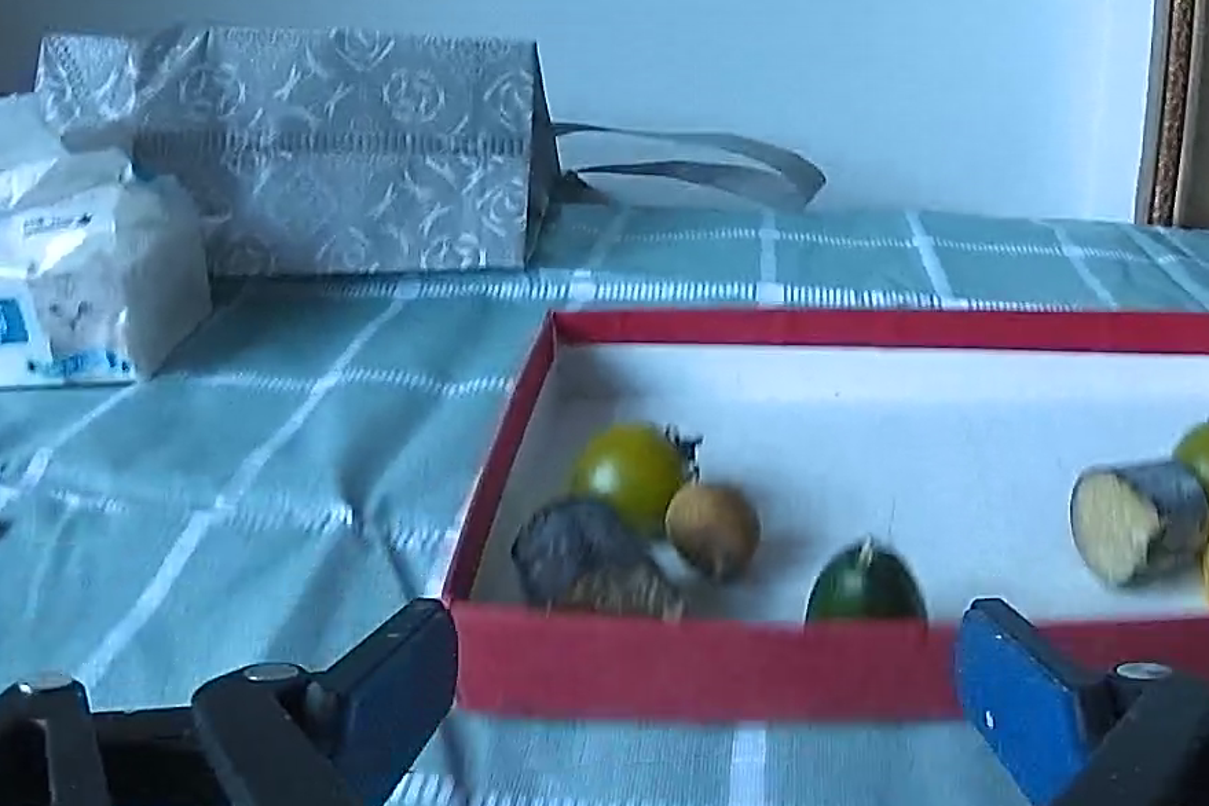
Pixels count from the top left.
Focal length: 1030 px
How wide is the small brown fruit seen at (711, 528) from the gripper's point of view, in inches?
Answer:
1.1in
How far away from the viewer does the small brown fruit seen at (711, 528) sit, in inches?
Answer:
11.0in
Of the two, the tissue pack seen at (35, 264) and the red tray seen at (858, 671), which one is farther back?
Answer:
the tissue pack
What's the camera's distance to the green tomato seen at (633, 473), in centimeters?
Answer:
29.3cm
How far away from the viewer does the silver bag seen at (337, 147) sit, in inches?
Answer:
19.6in
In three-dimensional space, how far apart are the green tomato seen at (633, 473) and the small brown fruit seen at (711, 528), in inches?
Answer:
1.2in
